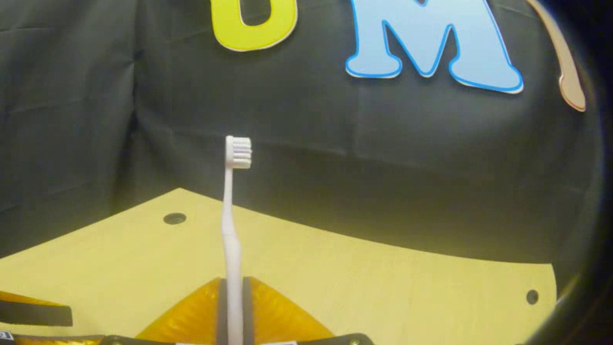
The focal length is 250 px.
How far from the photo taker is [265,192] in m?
0.606

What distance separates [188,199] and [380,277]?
523mm

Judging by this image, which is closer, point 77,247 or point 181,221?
point 77,247

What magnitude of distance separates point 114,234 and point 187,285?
250mm

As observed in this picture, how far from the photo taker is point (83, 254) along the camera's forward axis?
31.1 centimetres

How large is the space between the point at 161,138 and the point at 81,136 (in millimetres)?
308

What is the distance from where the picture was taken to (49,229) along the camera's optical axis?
0.518m

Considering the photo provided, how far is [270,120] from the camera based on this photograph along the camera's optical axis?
55.7 cm

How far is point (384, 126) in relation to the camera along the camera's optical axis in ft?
1.451

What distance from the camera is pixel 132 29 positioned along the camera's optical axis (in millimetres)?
625

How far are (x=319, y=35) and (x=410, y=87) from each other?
0.224 m

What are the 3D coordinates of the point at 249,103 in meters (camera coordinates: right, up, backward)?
(-0.132, 0.190, -0.571)

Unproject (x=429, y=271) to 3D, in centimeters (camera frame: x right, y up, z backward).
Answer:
(24.3, -19.7, -39.0)

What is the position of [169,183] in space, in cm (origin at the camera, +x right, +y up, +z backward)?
(-46.5, -4.3, -75.9)

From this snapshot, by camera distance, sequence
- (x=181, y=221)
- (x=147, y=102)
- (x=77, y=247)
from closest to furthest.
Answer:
(x=77, y=247), (x=181, y=221), (x=147, y=102)

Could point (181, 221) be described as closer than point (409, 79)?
No

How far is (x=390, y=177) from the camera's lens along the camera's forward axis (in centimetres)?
45.5

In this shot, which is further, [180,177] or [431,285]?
[180,177]

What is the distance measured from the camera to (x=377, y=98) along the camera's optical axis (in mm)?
438

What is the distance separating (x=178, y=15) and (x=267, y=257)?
82.8 centimetres

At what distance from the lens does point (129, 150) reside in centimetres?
77.1

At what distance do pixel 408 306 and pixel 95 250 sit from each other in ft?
1.889

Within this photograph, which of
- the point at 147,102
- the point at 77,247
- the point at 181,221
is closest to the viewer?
the point at 77,247
